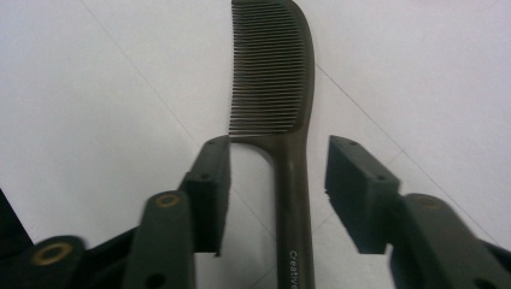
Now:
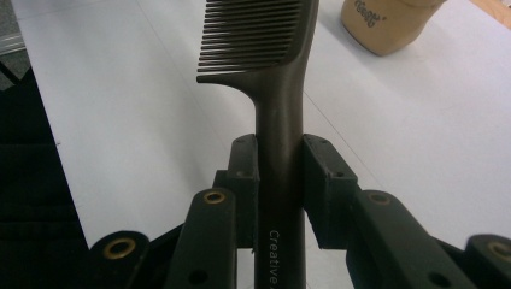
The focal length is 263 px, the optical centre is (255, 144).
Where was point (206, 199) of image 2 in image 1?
on the gripper
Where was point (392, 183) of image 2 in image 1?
[409, 135]
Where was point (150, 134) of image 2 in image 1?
[95, 133]
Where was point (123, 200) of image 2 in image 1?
[83, 221]
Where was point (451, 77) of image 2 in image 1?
out of view
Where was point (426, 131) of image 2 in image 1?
[455, 50]
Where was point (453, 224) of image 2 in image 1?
[494, 175]
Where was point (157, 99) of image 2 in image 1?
[94, 84]
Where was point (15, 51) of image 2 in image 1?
out of view
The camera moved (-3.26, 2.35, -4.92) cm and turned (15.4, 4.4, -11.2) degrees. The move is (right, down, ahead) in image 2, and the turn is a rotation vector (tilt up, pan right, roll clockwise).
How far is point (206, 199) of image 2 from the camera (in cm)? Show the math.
Match in image 1: it moves with the camera, so can't triangulate
Estimated depth ≈ 6.9 cm
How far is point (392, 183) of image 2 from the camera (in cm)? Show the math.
Match in image 1: (409, 135)
Lens distortion: small
Without the rotation = (409, 135) rotated by (-15.4, -4.4, 11.2) degrees = (381, 234)
Parallax in y = 234 − 183 = 51 px
Pixels from centre = 234 − 144 = 90 px
Depth = (focal length × move down − pixels from centre × move ahead) ÷ parallax = (263 × 2.35 − 90 × (-4.92)) ÷ 51 = (618.05 − (-442.8)) ÷ 51 = 1060.85 ÷ 51 = 20.8 cm
